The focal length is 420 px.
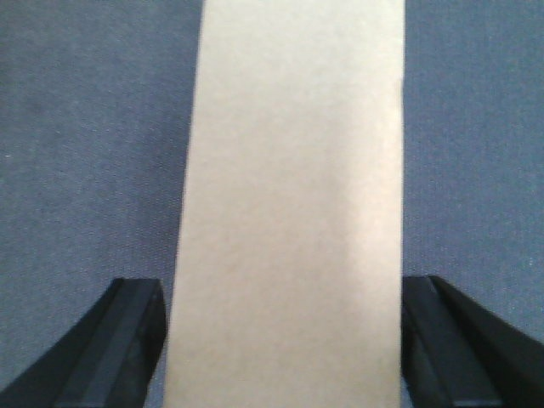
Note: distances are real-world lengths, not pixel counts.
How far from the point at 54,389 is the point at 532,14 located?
1.156 ft

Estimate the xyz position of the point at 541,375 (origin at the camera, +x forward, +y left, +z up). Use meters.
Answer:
(0.063, -0.040, -0.028)

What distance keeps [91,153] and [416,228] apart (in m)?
0.213

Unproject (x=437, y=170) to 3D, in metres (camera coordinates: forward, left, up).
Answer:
(0.275, -0.108, 0.013)

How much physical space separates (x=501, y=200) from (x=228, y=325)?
9.66 inches

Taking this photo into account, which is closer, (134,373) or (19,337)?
(134,373)

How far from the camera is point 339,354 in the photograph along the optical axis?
0.281ft

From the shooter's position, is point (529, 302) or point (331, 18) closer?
point (331, 18)

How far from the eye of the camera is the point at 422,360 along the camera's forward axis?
0.262ft

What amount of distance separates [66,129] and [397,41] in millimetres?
234

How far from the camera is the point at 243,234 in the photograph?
0.297 feet

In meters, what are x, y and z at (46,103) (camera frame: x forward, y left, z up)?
(0.273, 0.145, 0.056)

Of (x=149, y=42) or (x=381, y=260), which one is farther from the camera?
(x=149, y=42)

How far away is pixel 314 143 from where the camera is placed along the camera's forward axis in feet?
0.305

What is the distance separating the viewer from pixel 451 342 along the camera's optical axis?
0.080 metres

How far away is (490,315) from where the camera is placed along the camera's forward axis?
0.083 meters

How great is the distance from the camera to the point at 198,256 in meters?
0.091

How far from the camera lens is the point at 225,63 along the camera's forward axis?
98mm

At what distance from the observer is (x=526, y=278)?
265 mm
